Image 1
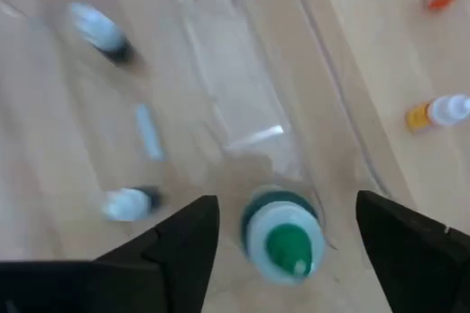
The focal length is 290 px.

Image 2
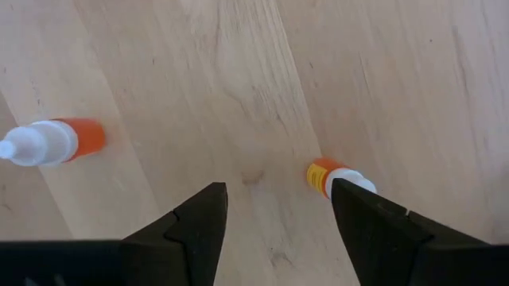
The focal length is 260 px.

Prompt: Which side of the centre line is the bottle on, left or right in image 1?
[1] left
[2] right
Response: [2]

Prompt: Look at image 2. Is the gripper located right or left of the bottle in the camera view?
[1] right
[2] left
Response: [1]

